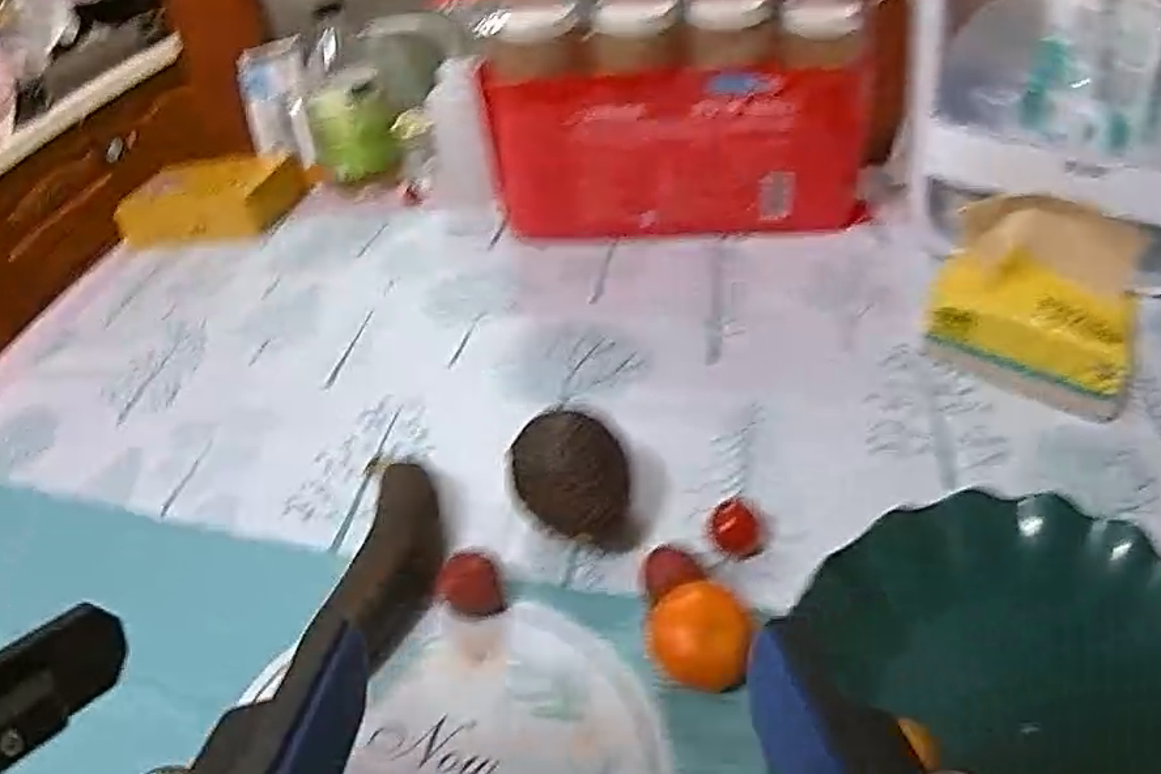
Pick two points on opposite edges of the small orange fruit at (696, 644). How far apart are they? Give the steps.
True size ≈ 4.3 cm
Endpoints: (690, 686), (706, 581)
Size in the image = √((706 - 690)² + (686 - 581)²) = 106 px
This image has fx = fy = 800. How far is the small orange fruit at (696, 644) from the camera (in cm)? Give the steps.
Distance from the camera = focal length × true size / size in the image = 800 × 4.3 / 106 = 32.5 cm
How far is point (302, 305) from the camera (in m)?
0.602
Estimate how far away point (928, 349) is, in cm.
46.5
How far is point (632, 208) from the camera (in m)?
0.592
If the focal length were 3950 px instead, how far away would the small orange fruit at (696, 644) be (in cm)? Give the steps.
Distance from the camera = focal length × true size / size in the image = 3950 × 4.3 / 106 = 160.2 cm
